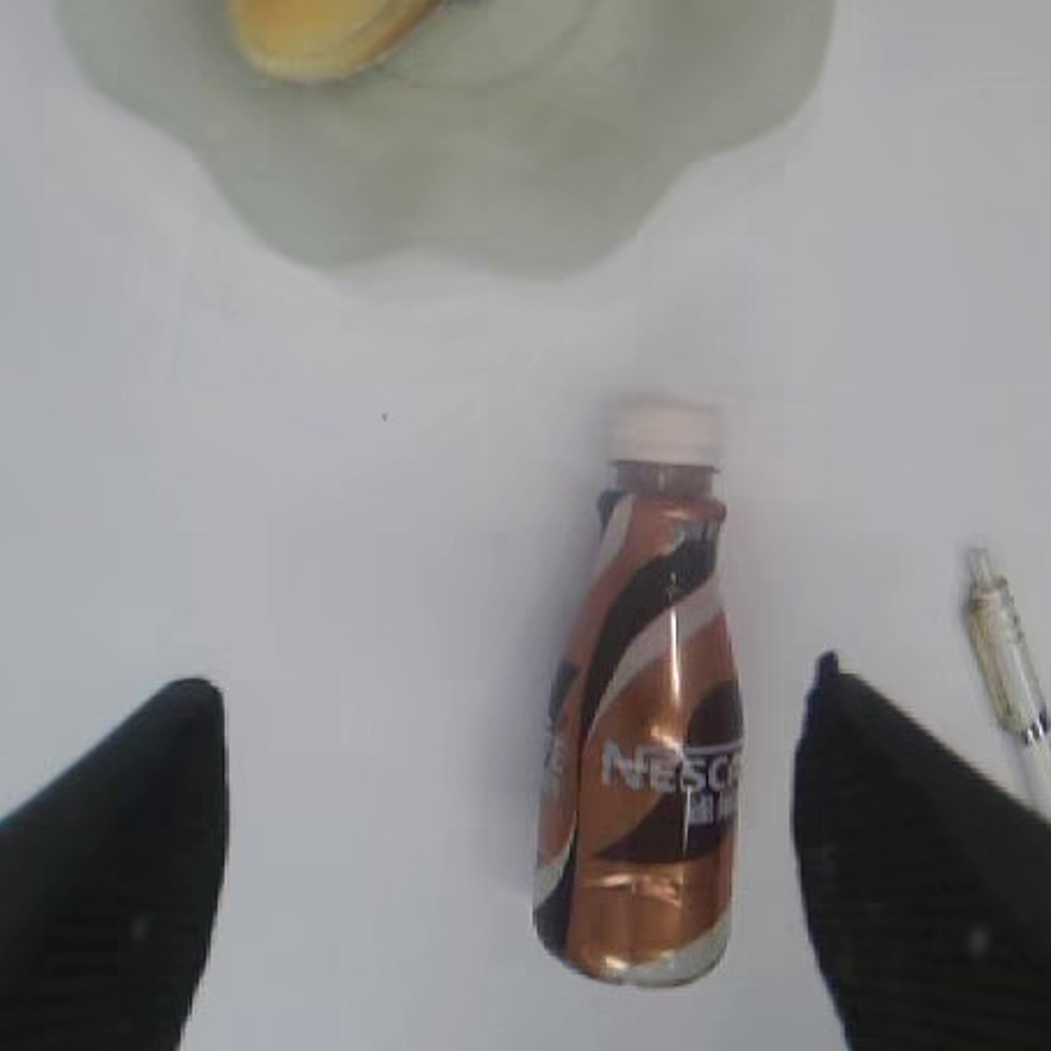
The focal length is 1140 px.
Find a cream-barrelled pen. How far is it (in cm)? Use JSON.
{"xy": [1024, 691], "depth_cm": 35.9}
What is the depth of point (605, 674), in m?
0.32
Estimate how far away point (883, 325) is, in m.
0.36
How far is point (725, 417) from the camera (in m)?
0.36
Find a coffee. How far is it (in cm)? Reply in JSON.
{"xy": [651, 730], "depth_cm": 31.0}
